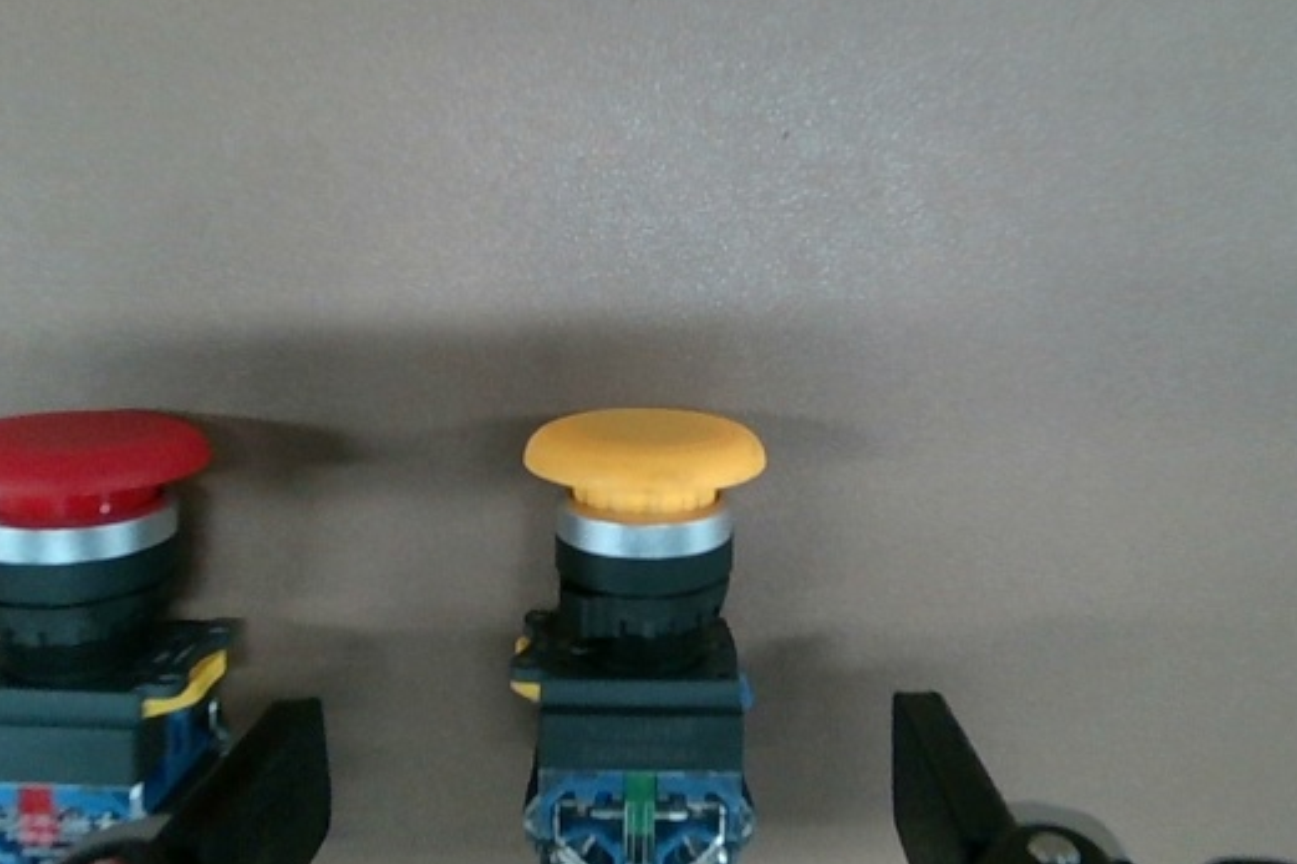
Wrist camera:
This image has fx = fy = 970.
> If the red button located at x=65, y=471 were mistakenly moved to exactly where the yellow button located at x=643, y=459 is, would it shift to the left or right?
right
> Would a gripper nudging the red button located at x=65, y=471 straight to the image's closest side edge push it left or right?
left
